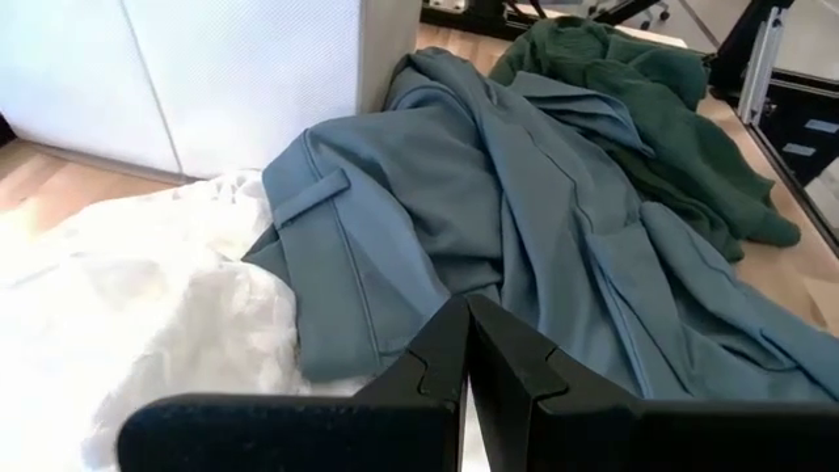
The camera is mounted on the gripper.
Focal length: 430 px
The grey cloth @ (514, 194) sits 28cm from the camera.
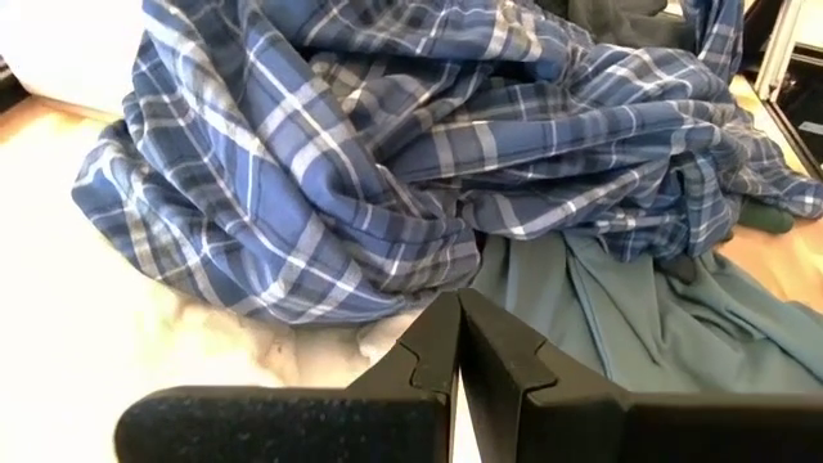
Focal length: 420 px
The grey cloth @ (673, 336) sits 26cm from the camera.
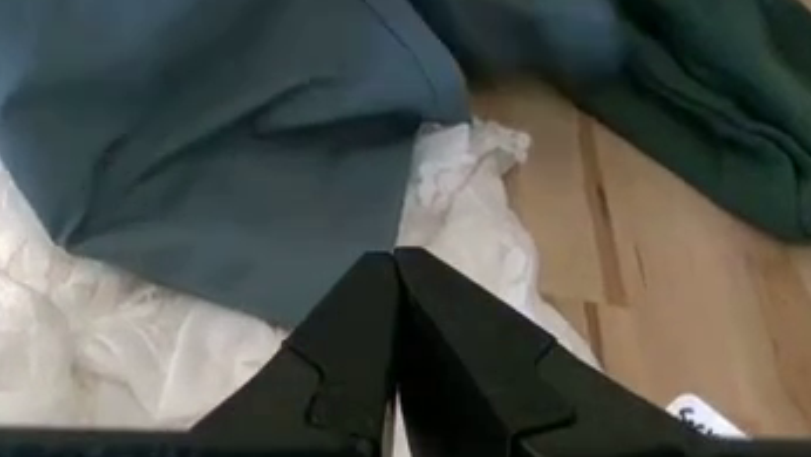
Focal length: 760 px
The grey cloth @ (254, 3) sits 28cm from the camera.
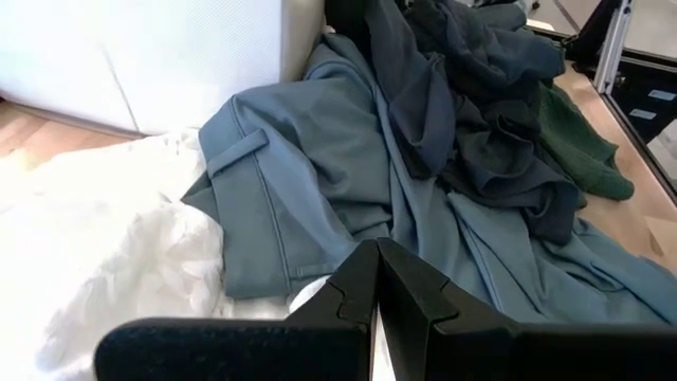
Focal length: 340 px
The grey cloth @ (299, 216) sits 24cm from the camera.
